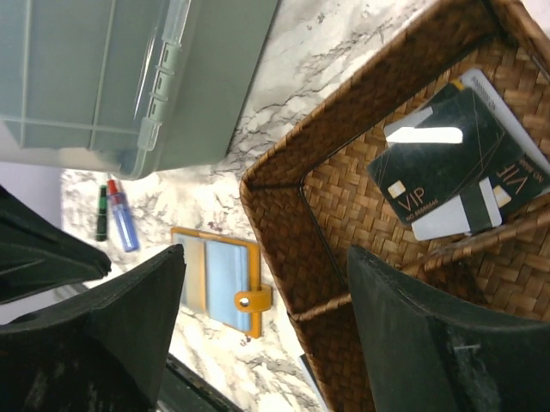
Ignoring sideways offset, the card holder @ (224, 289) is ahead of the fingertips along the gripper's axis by 9.3 cm.
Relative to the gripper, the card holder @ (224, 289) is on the left.
